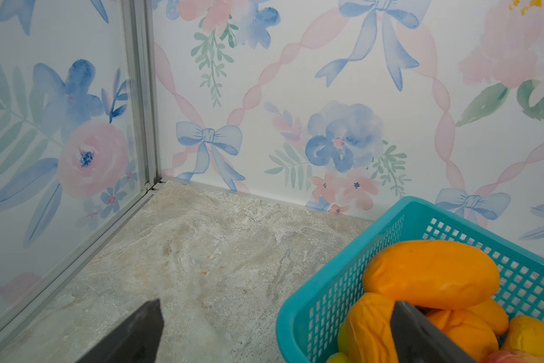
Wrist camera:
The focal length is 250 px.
Input: Would a sideways shift to the camera's left take the gripper toward or away from the mango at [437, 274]?
Output: away from
Input: If the two vertical halves of the frame changed places, would the part of the teal basket at [542, 292] be found to the left of the centre line?
Output: yes
